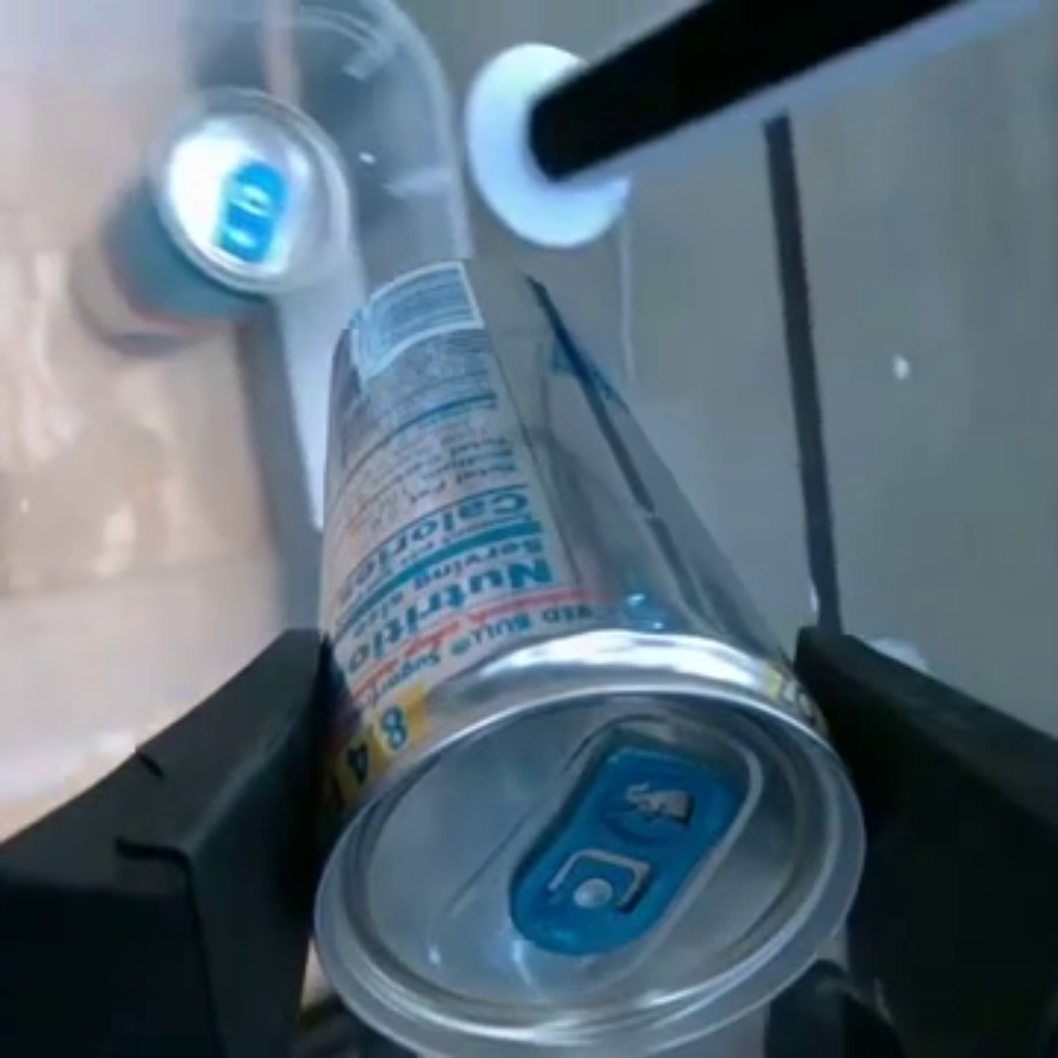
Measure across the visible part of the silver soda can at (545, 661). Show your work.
True size ≈ 4.6 cm
Edges: (335, 657), (785, 666)
Size in pixels = √((785 - 335)² + (666 - 657)²) = 450 px
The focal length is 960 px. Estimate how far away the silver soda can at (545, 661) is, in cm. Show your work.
Distance from the camera = focal length × true size / size in pixels = 960 × 4.6 / 450 = 9.8 cm
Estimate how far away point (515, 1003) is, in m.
0.106
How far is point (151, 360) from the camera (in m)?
0.372
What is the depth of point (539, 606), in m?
0.095
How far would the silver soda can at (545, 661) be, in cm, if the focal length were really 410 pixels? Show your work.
Distance from the camera = focal length × true size / size in pixels = 410 × 4.6 / 450 = 4.2 cm
